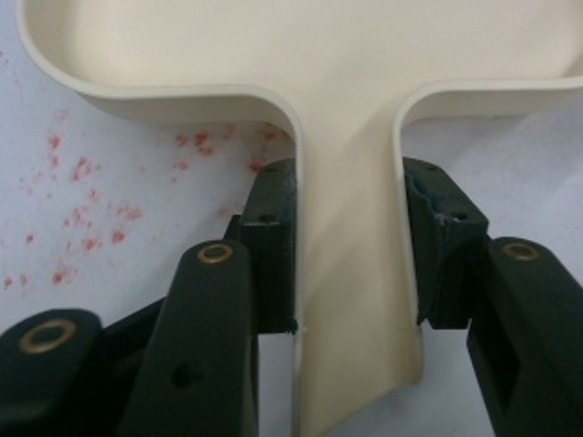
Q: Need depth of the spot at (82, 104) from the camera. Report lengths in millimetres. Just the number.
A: 144
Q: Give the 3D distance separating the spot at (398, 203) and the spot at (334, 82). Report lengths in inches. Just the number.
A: 2.0
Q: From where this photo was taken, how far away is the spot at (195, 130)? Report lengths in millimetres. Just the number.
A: 139
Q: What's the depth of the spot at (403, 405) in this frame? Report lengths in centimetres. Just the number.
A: 12.5
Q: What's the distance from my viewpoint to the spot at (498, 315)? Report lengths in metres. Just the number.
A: 0.067
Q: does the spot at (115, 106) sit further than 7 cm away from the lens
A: Yes.
